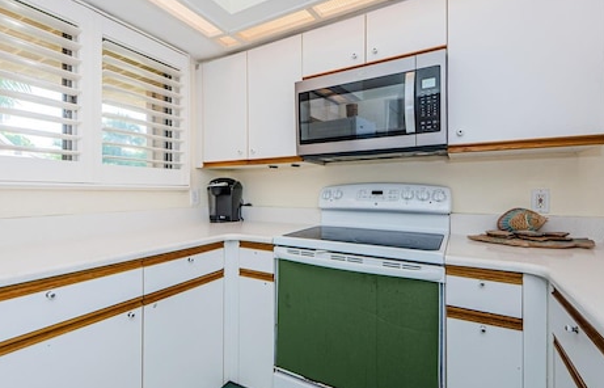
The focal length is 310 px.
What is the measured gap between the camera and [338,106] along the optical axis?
1.68 meters

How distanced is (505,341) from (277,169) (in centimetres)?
168

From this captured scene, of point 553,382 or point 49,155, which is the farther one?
point 49,155

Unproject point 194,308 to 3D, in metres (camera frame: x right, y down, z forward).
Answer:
(-0.54, 0.58, 1.53)

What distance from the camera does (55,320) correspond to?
100 centimetres

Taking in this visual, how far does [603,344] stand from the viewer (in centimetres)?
72

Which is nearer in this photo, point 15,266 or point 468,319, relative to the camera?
point 15,266

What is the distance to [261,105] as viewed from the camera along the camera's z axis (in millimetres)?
2016

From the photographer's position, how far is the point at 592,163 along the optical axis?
4.98 ft

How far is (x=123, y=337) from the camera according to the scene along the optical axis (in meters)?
1.21

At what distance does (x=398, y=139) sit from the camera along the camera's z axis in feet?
4.98

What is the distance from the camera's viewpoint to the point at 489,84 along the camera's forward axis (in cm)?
141

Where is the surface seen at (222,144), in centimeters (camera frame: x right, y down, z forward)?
(-58, -35, 219)

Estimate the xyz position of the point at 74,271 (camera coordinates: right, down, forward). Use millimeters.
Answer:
(-797, 272, 1049)

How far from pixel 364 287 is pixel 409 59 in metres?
1.09

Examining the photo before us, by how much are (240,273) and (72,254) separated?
809mm

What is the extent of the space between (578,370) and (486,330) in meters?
0.32

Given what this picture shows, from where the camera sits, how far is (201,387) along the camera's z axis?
62.1 inches

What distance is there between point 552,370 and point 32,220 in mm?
2192

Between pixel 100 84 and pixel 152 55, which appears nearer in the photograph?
pixel 100 84

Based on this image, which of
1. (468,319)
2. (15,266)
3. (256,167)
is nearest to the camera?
(15,266)

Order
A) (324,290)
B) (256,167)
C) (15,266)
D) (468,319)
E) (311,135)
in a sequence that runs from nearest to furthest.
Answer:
(15,266)
(468,319)
(324,290)
(311,135)
(256,167)

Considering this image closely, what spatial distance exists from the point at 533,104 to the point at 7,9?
234 cm
